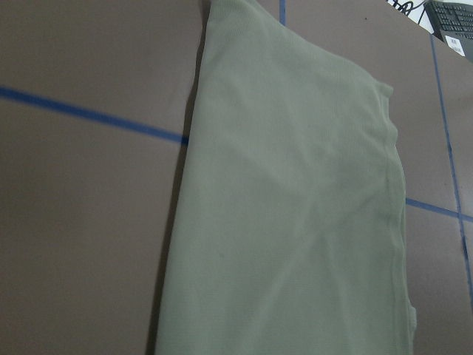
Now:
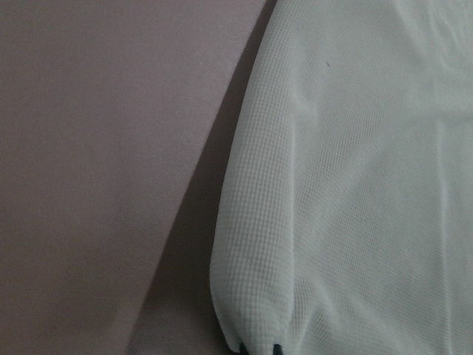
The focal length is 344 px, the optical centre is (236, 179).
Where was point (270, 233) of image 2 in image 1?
out of view
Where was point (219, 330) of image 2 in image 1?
out of view
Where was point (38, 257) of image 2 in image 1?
out of view
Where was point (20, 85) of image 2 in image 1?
out of view
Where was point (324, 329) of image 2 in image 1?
out of view
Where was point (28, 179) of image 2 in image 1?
out of view
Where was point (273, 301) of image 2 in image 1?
out of view
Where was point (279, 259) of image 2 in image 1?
out of view
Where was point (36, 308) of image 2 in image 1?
out of view
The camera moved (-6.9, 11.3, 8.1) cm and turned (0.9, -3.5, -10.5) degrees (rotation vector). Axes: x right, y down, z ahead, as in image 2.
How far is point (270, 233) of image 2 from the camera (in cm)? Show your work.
In image 1: out of view, so can't triangulate
Estimated depth ≈ 15.8 cm
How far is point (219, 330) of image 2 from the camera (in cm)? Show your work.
In image 1: out of view, so can't triangulate
Estimated depth ≈ 17.2 cm
